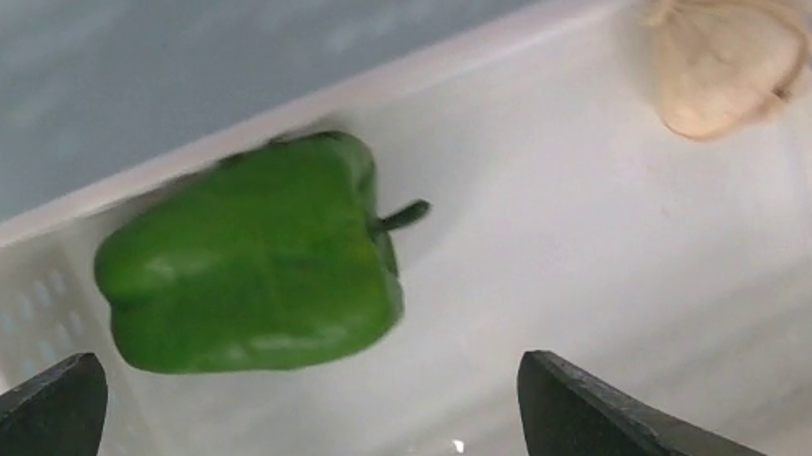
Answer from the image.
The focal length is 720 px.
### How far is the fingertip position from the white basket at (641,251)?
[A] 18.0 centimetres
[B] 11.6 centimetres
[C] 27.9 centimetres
A

